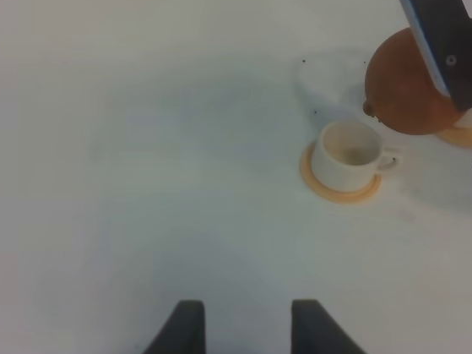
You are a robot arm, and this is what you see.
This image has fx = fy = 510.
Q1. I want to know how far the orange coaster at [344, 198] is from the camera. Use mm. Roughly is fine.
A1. 454

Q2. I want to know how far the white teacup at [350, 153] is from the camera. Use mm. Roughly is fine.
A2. 463

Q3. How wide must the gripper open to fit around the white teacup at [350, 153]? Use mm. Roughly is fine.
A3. 58

